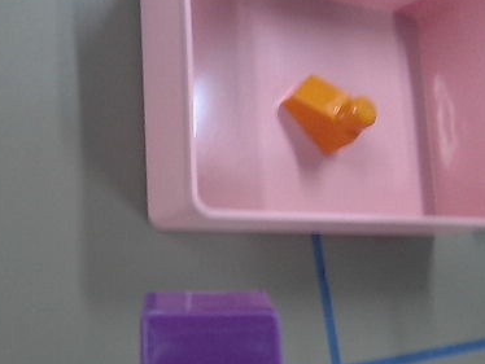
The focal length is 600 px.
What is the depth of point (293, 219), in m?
0.407
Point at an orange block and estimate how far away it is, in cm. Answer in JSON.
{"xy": [332, 115], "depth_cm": 50.3}
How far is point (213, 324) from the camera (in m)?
0.124
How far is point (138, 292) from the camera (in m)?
0.462
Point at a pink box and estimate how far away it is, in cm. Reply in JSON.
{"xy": [407, 23], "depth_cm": 60.6}
